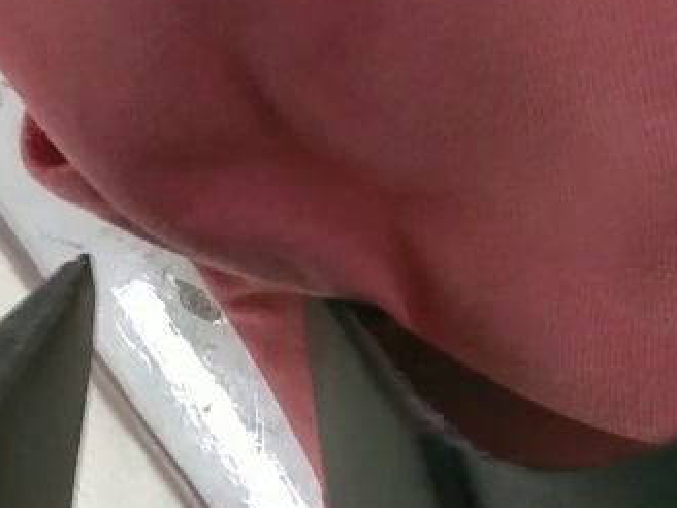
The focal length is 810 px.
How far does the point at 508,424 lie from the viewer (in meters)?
0.083

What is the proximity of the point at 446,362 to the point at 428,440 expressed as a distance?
25mm

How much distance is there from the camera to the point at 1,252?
0.585 ft

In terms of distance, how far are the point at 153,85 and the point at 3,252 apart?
94mm

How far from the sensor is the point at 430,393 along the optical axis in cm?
9.3

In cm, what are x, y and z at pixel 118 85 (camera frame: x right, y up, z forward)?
(-2.9, 2.2, 10.3)

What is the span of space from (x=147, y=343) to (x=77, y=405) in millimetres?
57

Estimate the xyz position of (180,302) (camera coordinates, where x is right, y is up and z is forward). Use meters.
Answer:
(-0.035, -0.011, 0.179)

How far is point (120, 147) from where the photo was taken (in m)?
0.107

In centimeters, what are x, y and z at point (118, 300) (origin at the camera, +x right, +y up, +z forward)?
(-5.0, -1.1, 18.0)

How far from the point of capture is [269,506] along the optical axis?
190 millimetres

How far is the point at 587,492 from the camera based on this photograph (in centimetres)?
4.8

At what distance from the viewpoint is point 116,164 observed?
0.353 ft

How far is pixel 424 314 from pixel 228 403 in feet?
0.256

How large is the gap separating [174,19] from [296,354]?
82 millimetres

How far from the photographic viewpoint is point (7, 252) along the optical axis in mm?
178

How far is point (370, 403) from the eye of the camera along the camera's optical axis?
98mm
